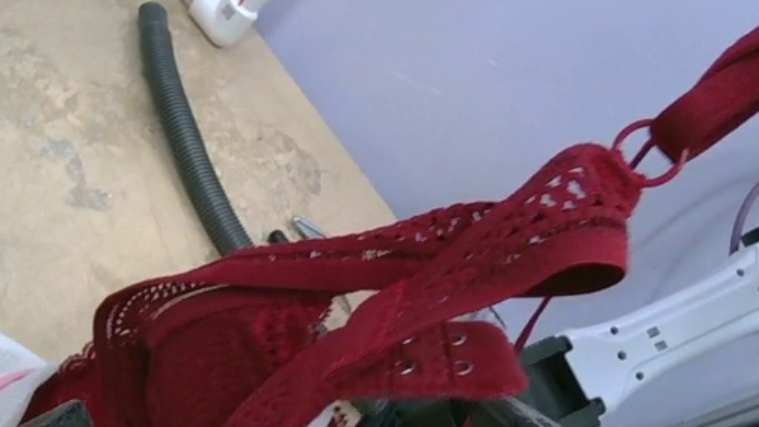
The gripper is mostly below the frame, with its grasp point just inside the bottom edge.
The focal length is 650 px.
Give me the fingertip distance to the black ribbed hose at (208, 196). Approximately 35.1 centimeters.
